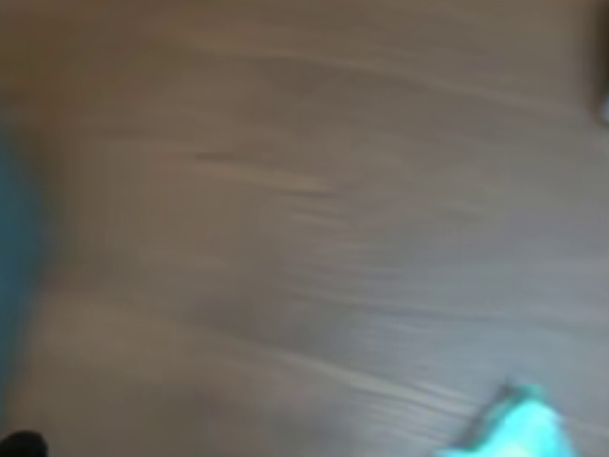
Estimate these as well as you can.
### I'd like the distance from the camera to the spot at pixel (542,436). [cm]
47.1

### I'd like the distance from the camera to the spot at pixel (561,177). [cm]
54.9

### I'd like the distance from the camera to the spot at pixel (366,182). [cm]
55.2

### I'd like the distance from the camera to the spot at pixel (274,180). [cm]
55.4

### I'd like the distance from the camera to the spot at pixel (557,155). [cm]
55.4

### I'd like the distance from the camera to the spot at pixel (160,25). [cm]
58.8

